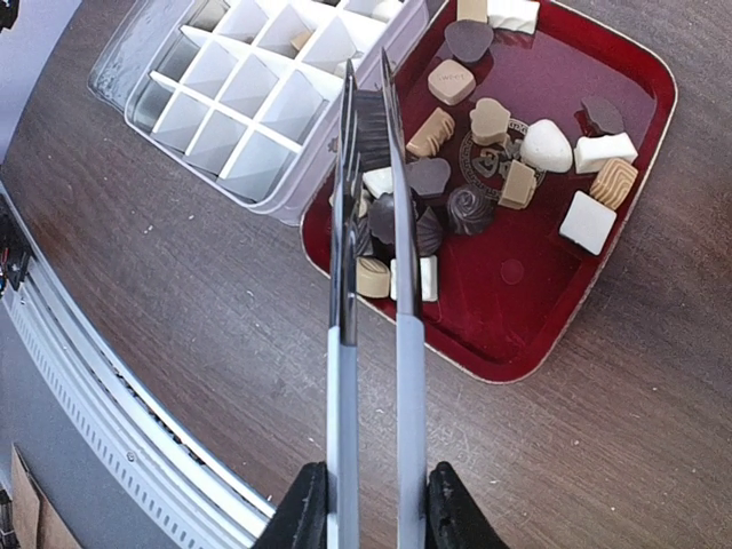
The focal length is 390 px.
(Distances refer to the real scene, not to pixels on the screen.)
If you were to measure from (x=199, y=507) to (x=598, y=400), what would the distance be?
1.066 feet

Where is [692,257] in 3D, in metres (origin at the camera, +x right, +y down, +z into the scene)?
(0.203, -0.009, 0.187)

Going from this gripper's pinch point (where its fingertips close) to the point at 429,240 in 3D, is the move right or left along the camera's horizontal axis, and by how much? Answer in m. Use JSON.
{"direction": "right", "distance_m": 0.030}

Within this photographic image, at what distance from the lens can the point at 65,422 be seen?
1.091ft

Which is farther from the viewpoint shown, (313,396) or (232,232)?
(232,232)

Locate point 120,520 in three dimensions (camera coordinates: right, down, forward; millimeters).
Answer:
(-276, 274, 303)

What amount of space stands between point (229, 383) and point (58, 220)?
0.313 meters

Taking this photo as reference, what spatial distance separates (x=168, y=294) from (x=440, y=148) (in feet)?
0.788

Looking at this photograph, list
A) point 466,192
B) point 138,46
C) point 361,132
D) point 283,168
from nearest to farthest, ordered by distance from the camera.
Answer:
point 361,132 < point 466,192 < point 283,168 < point 138,46

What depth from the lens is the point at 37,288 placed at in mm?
366

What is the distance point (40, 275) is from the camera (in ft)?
1.184

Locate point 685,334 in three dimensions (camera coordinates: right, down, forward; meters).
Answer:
(0.197, 0.039, 0.186)

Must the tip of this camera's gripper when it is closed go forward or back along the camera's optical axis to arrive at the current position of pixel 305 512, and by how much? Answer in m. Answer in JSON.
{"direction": "back", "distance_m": 0.025}

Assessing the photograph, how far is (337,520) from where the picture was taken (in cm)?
7.2

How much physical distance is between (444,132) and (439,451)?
196 millimetres

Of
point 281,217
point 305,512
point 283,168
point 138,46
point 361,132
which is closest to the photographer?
point 305,512

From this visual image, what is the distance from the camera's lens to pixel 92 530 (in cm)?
32.0

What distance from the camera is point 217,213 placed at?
282mm

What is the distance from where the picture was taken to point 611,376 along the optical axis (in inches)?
7.84

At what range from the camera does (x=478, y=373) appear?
8.05 inches

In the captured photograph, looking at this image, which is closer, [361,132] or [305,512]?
[305,512]

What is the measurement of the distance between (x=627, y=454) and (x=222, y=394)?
290 mm

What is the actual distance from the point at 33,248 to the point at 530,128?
561mm

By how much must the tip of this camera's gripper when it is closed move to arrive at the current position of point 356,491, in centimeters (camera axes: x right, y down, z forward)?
(-0.5, -0.3, -1.1)

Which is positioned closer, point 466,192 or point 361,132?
point 361,132

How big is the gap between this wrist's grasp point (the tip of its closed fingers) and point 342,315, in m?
0.045

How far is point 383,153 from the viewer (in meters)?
0.131
